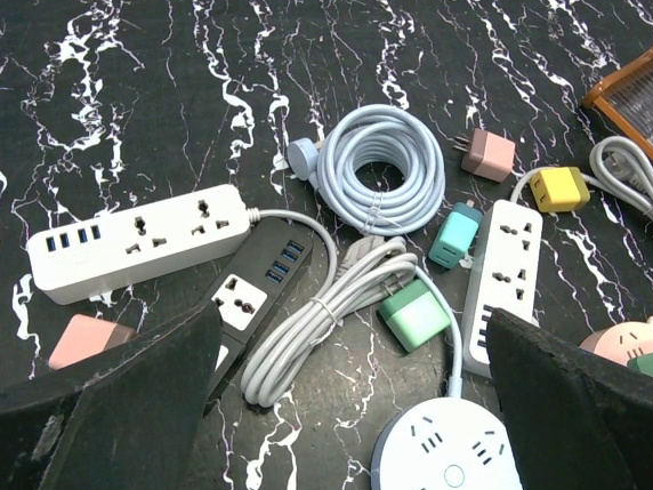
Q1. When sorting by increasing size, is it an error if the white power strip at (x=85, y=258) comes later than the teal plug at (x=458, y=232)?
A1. No.

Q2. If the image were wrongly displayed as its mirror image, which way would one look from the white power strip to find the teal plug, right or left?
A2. Left.

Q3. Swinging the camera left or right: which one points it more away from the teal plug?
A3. Left.

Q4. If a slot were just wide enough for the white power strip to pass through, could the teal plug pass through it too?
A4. Yes.

